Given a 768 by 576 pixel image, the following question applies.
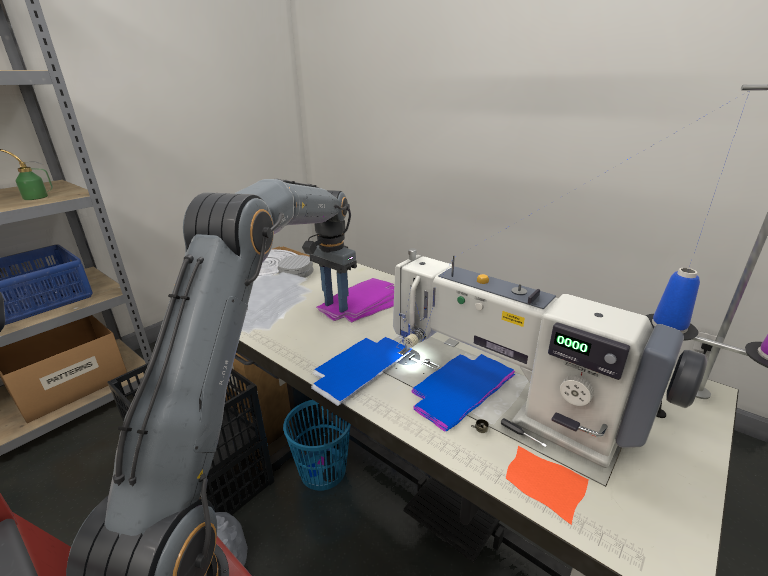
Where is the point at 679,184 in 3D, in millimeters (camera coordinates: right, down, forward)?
(1116, -391, 1576)

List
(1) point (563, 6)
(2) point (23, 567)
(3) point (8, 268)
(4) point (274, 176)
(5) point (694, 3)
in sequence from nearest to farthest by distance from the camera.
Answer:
(2) point (23, 567)
(5) point (694, 3)
(1) point (563, 6)
(3) point (8, 268)
(4) point (274, 176)

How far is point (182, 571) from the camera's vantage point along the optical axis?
0.467m

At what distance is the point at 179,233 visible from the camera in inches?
92.51

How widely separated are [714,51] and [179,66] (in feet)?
7.479

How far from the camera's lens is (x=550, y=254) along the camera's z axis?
6.546 feet

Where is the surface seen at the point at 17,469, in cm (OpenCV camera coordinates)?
(-141.8, 70.2, 161.4)

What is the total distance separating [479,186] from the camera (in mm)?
2108

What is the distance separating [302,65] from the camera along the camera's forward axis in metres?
2.589

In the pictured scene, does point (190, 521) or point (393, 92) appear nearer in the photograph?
point (190, 521)

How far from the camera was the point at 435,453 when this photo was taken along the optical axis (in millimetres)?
708

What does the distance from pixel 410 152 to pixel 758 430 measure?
199.9 centimetres

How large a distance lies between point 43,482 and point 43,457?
14.4 cm

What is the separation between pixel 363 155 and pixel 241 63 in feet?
2.758

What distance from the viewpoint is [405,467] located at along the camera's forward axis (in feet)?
4.900

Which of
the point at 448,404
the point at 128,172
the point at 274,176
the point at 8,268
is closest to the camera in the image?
the point at 448,404

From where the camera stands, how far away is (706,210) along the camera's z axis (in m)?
1.551

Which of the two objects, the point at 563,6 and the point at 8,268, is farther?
the point at 8,268

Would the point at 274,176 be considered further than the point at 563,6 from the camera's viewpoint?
Yes

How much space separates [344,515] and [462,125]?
177.4 centimetres

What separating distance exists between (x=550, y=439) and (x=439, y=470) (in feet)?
0.660

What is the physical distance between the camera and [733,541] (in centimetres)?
132.5

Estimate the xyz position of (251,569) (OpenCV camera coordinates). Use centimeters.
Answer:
(-40.3, 85.7, 127.1)
